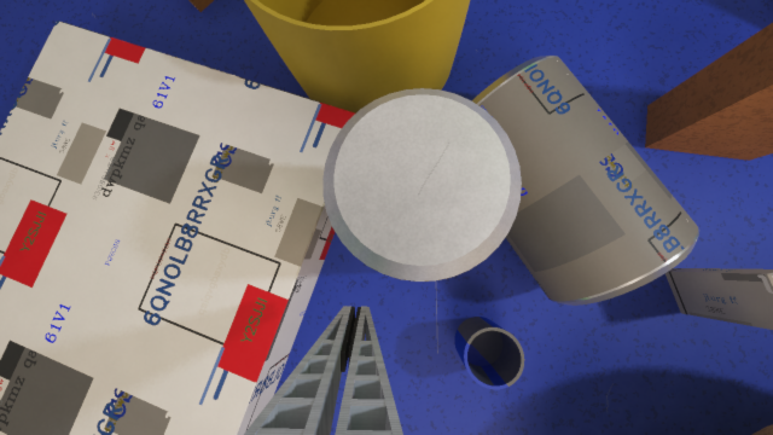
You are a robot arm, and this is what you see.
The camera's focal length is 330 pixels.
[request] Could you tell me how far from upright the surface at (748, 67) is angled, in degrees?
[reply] 0 degrees
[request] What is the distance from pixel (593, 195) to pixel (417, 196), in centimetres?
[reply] 9.8 cm
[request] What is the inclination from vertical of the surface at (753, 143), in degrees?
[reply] 0 degrees
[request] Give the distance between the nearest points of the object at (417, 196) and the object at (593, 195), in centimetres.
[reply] 1.1 cm
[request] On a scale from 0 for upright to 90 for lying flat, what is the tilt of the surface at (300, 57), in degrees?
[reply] 1 degree
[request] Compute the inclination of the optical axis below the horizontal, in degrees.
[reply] 81 degrees
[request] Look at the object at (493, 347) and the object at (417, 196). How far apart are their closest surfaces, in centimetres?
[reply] 3.8 cm
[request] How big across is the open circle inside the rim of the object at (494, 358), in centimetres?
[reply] 2.7 cm
